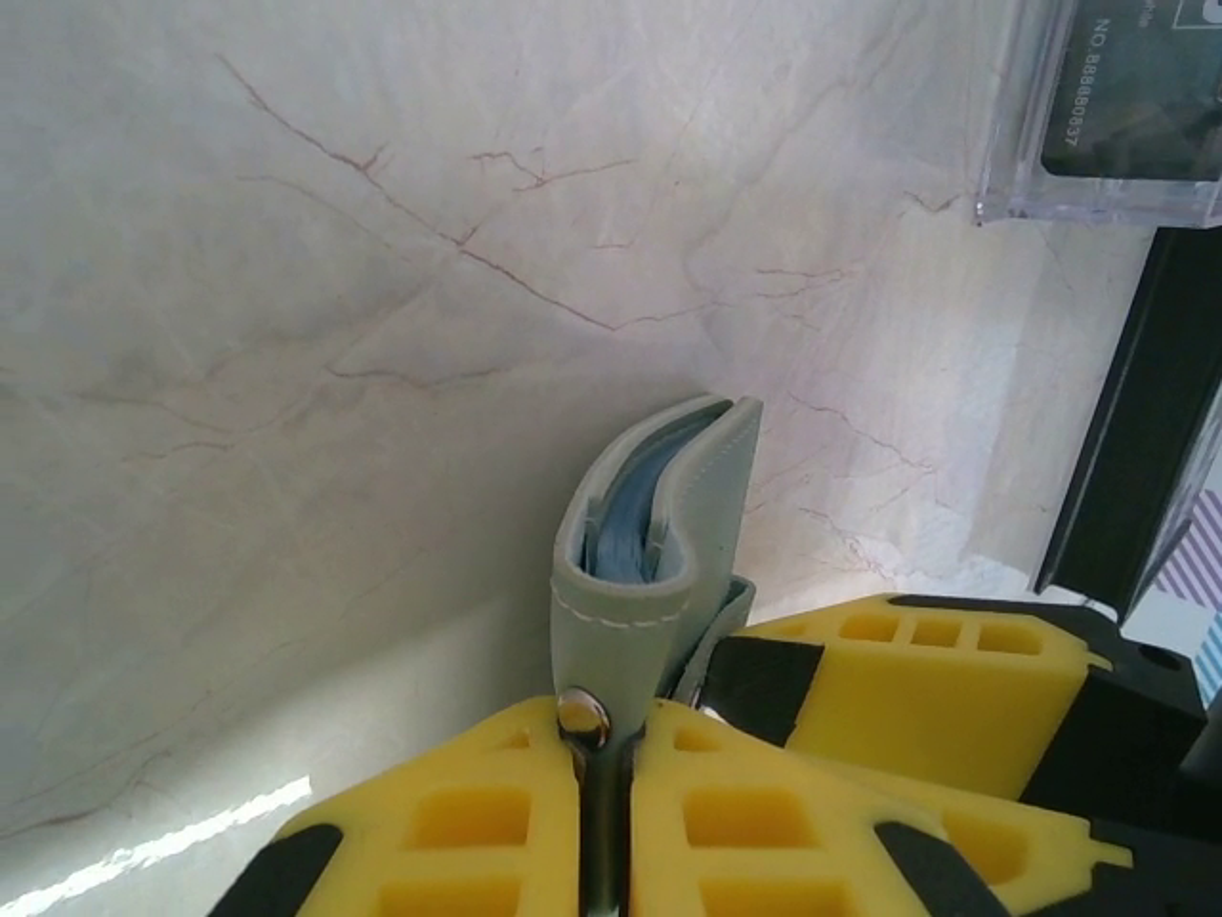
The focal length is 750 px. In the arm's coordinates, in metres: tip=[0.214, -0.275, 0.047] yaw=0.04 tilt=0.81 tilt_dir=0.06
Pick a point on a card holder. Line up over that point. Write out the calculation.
Card holder: at (659, 518)
Going straight down, the gripper lands at: (458, 639)
Gap right in the picture ≈ 0.014 m
Gap up in the picture ≈ 0.024 m
Picture right, in the arm's axes = (cos(yaw), sin(yaw)) = (cos(0.04), sin(0.04)) = (0.999, 0.040)
Picture up, in the arm's axes = (-sin(yaw), cos(yaw)) = (-0.040, 0.999)
Move = gap right × picture right + gap up × picture up = 0.014 × (0.999, 0.040) + 0.024 × (-0.040, 0.999) = (0.013, 0.025) m
Goal = tip + move = (0.214, -0.275) + (0.013, 0.025) = (0.227, -0.250) m
Distance to move = √(0.013² + 0.025²) = 0.028 m
Lined up before moving (within 0.02 m)? 0.028 ≥ 0.02, so no
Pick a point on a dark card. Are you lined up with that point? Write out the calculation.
Dark card: at (1127, 96)
Going straight down, the gripper lands at: (458, 639)
Gap right in the picture ≈ 0.181 m
Gap up in the picture ≈ 0.073 m
Picture right, in the arm's axes = (cos(yaw), sin(yaw)) = (cos(0.04), sin(0.04)) = (0.999, 0.040)
Picture up, in the arm's axes = (-sin(yaw), cos(yaw)) = (-0.040, 0.999)
Move = gap right × picture right + gap up × picture up = 0.181 × (0.999, 0.040) + 0.073 × (-0.040, 0.999) = (0.178, 0.080) m
Goal = tip + move = (0.214, -0.275) + (0.178, 0.080) = (0.392, -0.195) m
Distance to move = √(0.178² + 0.080²) = 0.195 m
Lined up (within 0.02 m)? 0.195 ≥ 0.02, so no
